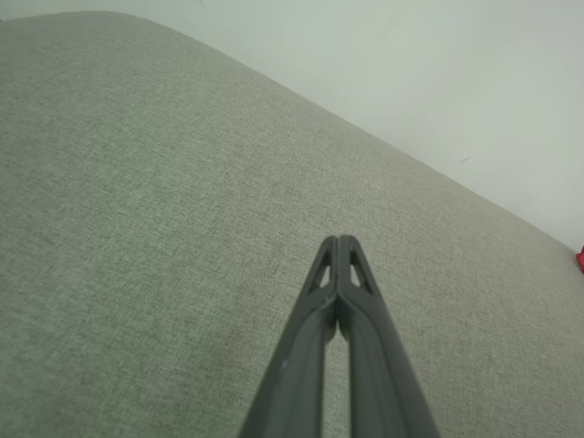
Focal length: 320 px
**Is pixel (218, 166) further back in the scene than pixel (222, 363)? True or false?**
True.

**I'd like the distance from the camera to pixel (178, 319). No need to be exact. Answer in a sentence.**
Its depth is about 16 centimetres.

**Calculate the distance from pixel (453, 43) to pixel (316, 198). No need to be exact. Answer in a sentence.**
It's about 42 centimetres.

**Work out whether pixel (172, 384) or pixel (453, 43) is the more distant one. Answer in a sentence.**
Pixel (453, 43) is further away.

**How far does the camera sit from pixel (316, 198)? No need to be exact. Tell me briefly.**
Close to 25 centimetres.

